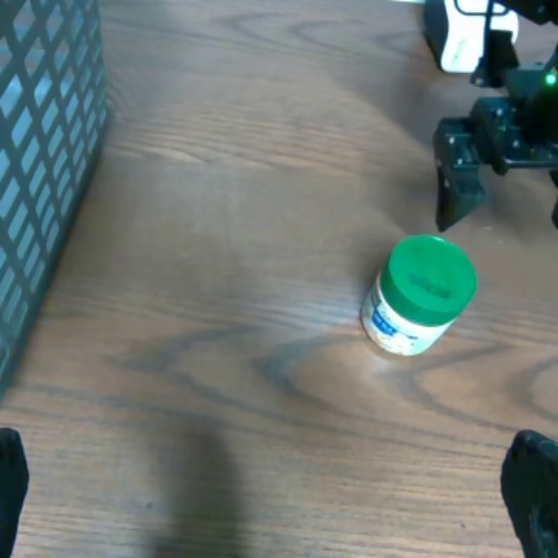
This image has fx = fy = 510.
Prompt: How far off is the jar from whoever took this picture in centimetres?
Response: 34.6

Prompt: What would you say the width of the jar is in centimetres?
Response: 6.0

